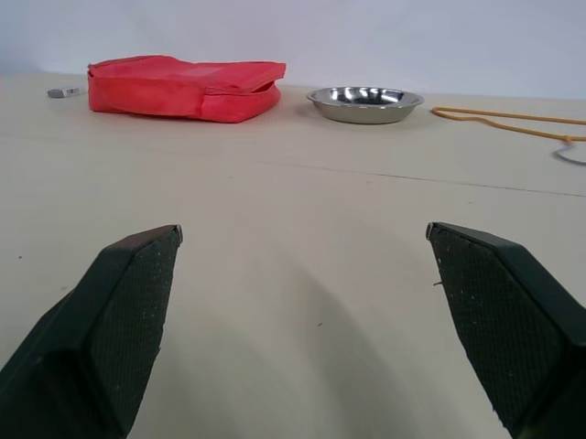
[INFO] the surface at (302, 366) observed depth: 13.1 cm
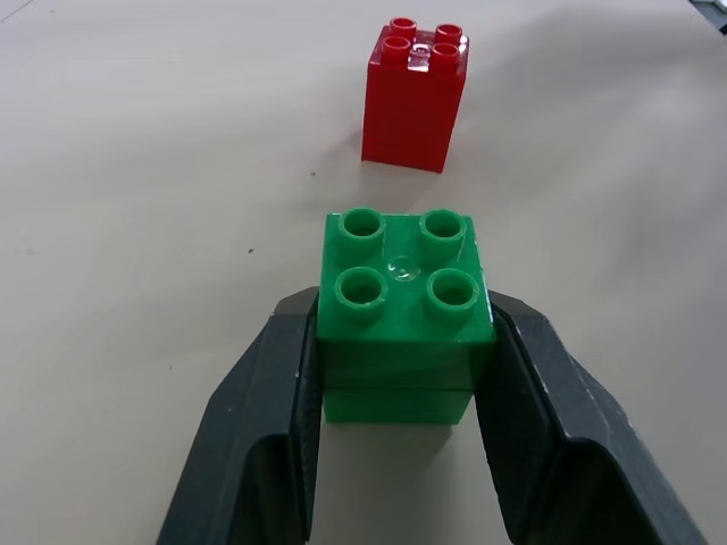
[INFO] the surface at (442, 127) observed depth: 15.9 cm
